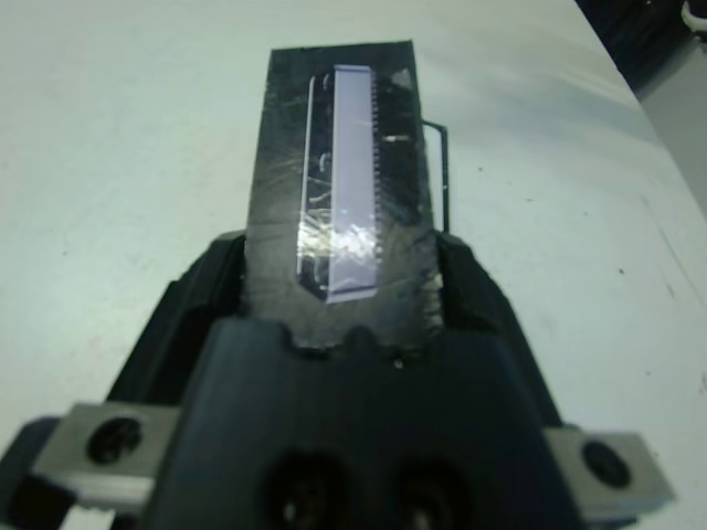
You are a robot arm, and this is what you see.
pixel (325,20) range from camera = 23.1 centimetres
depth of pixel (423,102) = 20.5 centimetres
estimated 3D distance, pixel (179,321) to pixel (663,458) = 17.5 centimetres
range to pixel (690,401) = 13.4 centimetres
